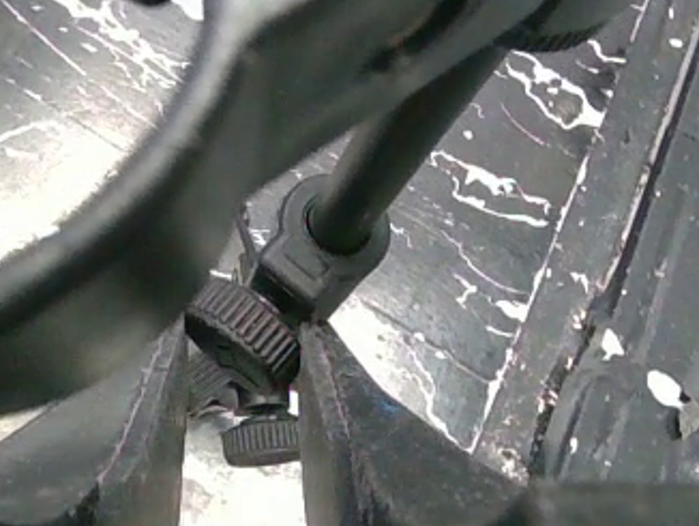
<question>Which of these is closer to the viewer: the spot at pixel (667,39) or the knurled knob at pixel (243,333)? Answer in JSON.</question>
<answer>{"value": "knurled knob at pixel (243,333)"}</answer>
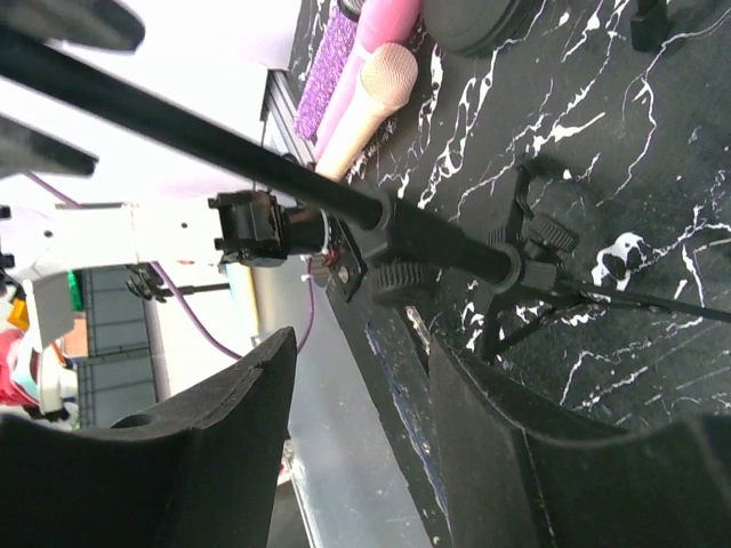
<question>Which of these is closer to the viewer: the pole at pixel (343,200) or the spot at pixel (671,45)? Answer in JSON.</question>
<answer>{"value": "pole at pixel (343,200)"}</answer>
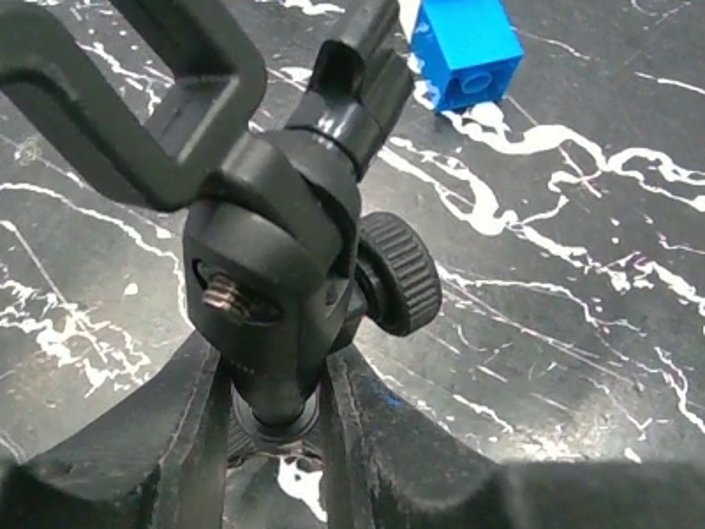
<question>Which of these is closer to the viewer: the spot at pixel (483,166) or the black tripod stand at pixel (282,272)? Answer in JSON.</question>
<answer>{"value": "black tripod stand at pixel (282,272)"}</answer>
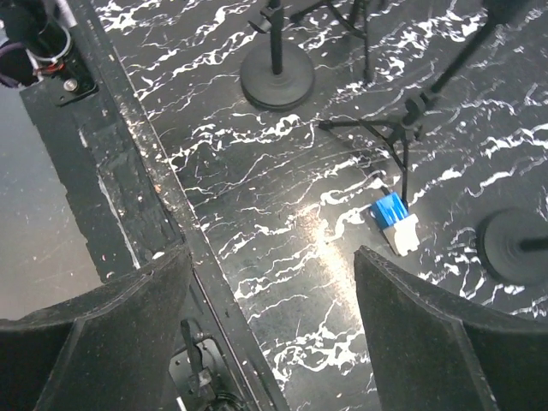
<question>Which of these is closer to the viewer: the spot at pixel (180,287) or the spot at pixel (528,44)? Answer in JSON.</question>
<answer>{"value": "spot at pixel (180,287)"}</answer>
